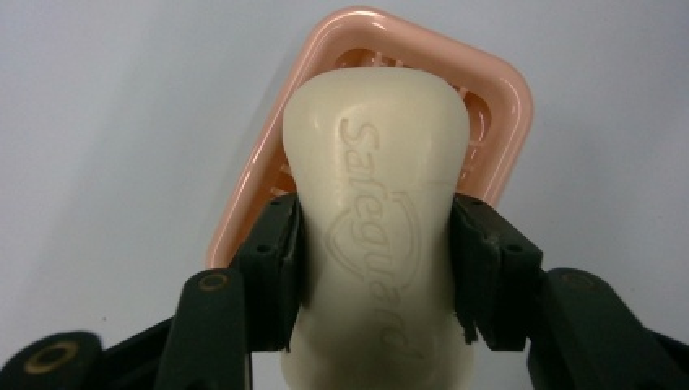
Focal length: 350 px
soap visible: Yes.
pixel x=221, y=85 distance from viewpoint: 0.171 meters.
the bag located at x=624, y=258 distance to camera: Not in this picture.
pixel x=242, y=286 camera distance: 0.066 meters.
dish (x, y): x=502, y=90
